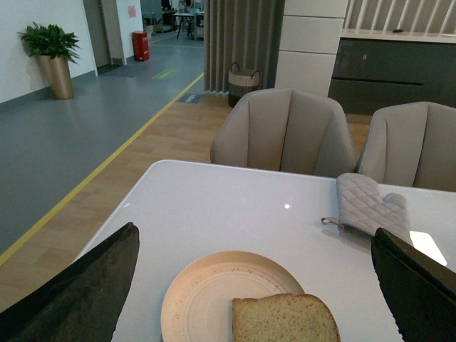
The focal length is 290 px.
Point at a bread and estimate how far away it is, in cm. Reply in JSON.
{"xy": [285, 319], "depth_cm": 38.8}
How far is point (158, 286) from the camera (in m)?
0.48
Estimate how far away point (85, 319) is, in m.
0.07
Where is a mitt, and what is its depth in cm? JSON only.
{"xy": [367, 206], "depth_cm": 64.5}
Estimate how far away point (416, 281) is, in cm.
7.8
